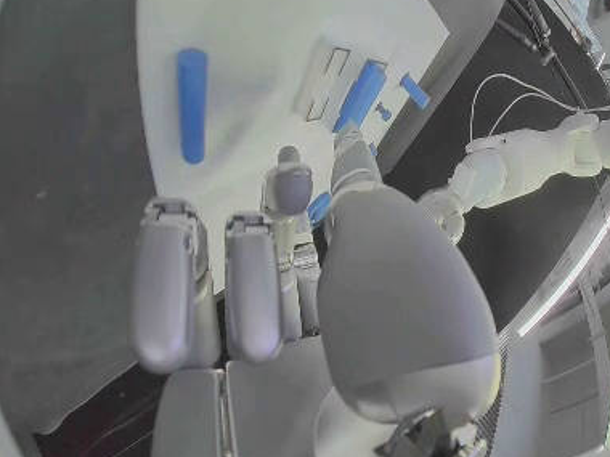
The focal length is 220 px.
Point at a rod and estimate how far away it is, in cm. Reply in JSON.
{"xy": [193, 103], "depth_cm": 8.3}
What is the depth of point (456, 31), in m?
0.31
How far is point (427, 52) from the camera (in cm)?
27.5
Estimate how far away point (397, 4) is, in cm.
15.7
